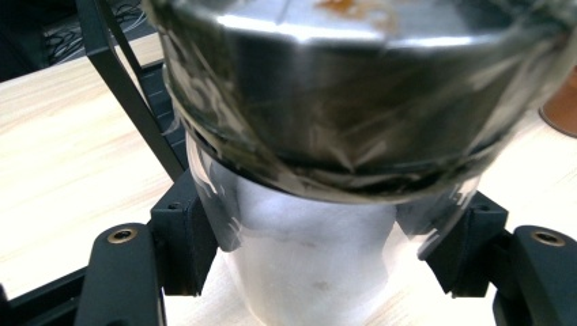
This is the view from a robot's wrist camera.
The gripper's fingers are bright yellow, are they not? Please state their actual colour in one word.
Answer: Black
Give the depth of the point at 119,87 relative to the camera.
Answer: Maybe 0.155 metres.
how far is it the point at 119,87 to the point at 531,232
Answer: The distance is about 0.178 metres.
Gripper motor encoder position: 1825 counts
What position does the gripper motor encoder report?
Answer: 1825 counts
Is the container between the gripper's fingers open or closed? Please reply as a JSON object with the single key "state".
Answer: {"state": "closed"}
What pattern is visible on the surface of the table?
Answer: Light wood grain
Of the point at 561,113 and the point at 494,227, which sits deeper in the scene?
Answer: I'd go with the point at 561,113.
